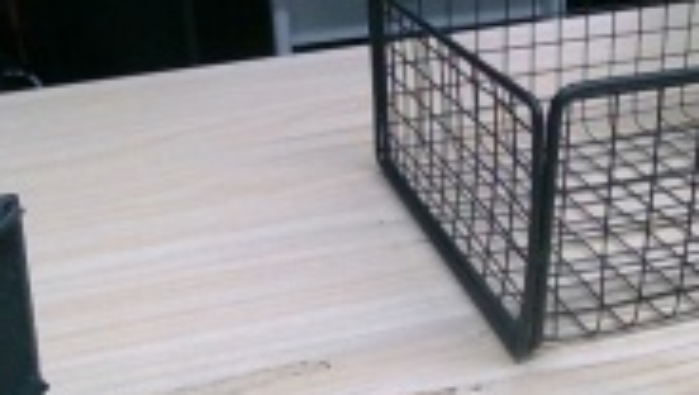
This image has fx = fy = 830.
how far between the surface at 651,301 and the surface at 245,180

Approx. 7.0 inches

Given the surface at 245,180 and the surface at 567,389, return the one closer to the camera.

The surface at 567,389

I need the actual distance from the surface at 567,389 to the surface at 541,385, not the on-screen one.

Approx. 0.3 inches

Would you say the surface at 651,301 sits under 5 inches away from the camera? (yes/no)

No

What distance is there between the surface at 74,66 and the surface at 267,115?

Approx. 68.3 inches

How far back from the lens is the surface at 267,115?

Approx. 16.8 inches

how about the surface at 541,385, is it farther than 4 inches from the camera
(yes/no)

Yes

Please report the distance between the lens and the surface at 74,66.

Approx. 79.5 inches

